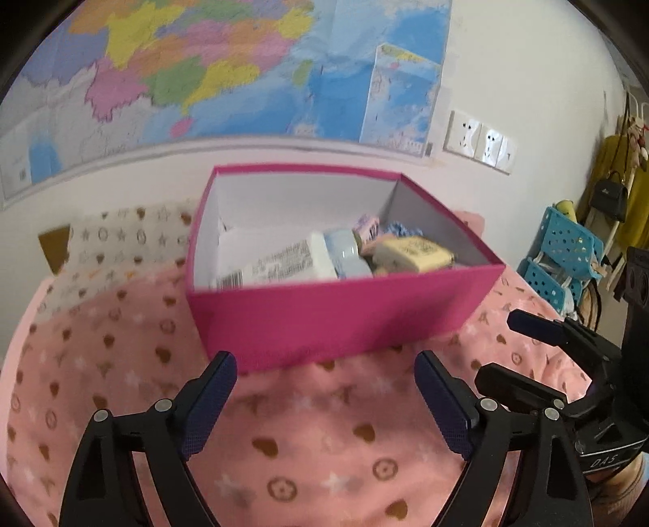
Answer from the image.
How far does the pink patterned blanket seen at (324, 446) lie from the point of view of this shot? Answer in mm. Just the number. 165
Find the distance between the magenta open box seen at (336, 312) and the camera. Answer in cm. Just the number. 17.6
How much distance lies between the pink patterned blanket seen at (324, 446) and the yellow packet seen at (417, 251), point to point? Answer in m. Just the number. 0.196
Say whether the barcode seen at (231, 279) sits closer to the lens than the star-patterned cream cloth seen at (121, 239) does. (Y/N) Y.
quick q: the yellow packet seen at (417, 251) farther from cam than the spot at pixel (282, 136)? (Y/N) N.
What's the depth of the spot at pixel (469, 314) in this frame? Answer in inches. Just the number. 10.3
